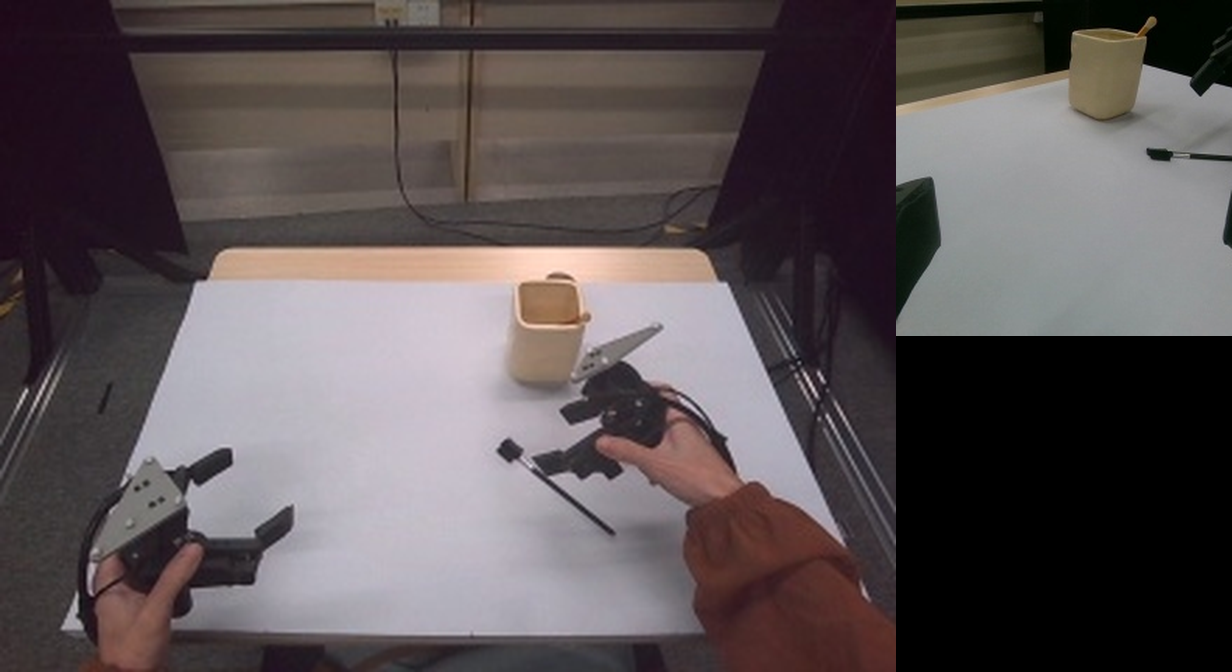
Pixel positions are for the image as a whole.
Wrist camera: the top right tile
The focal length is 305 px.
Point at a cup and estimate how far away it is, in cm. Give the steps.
Pixel: (1105, 73)
Endpoints: (1070, 69), (1139, 79)
Apparent size = sqrt((1139 - 1070)^2 + (79 - 69)^2) = 70 px
Real size ≈ 9.8 cm
Depth = focal length * real size / apparent size = 305 * 9.8 / 70 = 42.7 cm
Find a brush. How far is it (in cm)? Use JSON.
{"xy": [1218, 157], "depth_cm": 35.7}
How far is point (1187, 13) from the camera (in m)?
0.977
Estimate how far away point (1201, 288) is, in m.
0.207
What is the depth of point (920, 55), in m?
1.436
